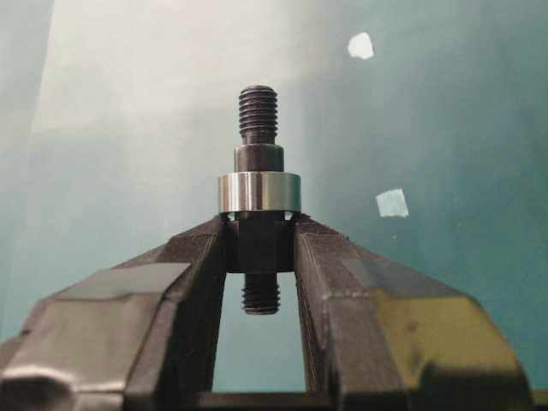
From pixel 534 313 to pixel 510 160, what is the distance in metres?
0.07

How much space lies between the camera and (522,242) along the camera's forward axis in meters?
0.22

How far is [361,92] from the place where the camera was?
26.7 cm

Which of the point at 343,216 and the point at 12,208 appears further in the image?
the point at 12,208

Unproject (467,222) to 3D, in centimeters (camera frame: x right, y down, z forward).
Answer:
(8.1, 0.4, 22.9)

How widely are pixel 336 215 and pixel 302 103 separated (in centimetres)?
6.3

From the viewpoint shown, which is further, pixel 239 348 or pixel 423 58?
pixel 423 58

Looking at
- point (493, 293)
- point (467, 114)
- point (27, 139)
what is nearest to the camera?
point (493, 293)

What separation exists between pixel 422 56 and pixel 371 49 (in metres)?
0.03

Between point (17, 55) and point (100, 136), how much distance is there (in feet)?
0.30

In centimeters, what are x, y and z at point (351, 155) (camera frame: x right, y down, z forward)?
(3.7, -2.6, 25.3)

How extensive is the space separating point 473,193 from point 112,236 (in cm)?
16.3

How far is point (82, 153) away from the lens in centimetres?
28.6

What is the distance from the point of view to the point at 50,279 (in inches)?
10.15

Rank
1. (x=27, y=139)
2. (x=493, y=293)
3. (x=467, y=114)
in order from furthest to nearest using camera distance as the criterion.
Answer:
(x=27, y=139) → (x=467, y=114) → (x=493, y=293)

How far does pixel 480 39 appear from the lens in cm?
26.6

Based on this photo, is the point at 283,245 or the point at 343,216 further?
the point at 343,216

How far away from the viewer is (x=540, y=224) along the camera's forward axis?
0.22 meters

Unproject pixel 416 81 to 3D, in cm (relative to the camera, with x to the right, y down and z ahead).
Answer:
(6.9, -6.2, 26.3)

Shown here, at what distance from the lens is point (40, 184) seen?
0.929 feet

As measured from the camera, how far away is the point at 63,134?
0.966ft

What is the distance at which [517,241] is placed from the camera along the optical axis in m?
0.22

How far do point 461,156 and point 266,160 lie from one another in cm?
12.0
